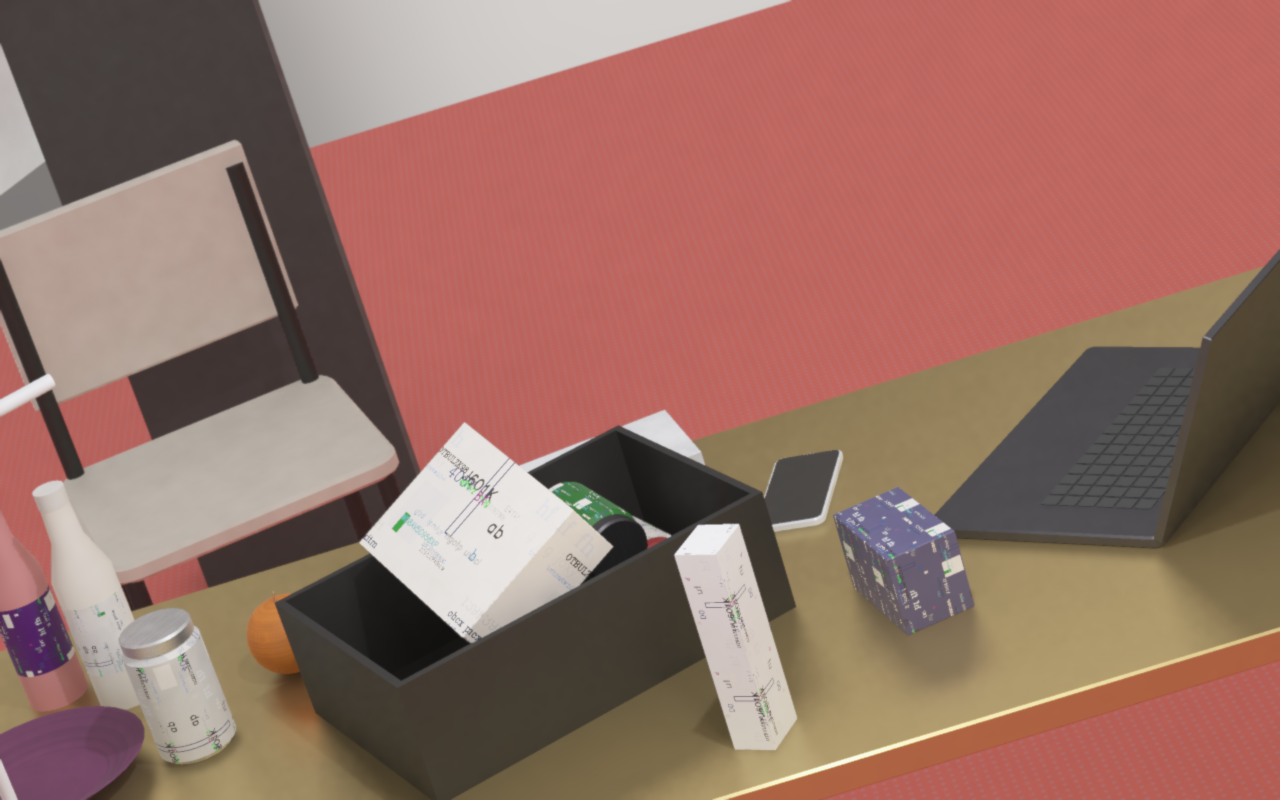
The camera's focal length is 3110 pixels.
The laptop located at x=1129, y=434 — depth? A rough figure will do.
2.9m, roughly.
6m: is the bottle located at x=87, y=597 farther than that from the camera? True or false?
False
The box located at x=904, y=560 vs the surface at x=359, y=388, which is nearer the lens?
The box located at x=904, y=560 is closest.
